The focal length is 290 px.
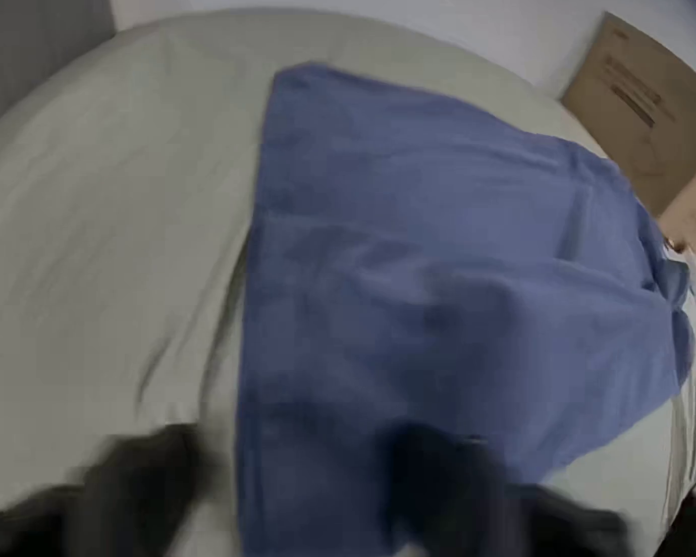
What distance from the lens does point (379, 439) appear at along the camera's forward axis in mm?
102

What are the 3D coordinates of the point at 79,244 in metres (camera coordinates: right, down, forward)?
(-0.145, -0.024, 0.110)

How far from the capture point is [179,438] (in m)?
0.079

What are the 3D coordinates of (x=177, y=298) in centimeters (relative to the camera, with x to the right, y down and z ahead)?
(-7.3, 0.8, 10.9)

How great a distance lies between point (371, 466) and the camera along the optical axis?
9.6cm

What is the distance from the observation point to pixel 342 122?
0.208m

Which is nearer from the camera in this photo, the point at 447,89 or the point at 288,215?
the point at 288,215

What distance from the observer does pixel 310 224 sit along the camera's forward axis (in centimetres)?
14.4

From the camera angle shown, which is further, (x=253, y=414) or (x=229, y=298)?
(x=229, y=298)

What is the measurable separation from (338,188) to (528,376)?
14.7cm

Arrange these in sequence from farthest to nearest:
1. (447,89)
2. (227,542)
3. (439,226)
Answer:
(447,89) → (439,226) → (227,542)

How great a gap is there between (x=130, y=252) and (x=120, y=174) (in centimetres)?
7.4

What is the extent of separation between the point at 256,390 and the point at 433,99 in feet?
1.110

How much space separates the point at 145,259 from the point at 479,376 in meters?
0.170

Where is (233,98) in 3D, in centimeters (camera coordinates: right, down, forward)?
(-9.1, -16.1, 20.7)

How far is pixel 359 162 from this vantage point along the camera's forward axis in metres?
0.182

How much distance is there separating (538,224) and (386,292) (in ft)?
0.525

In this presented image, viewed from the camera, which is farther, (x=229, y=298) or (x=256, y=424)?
(x=229, y=298)

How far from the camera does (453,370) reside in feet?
0.406

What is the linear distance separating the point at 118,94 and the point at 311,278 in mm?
321

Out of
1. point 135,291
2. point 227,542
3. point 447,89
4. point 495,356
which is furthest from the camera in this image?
point 447,89

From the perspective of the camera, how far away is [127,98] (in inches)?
7.89

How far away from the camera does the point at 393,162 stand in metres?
0.191
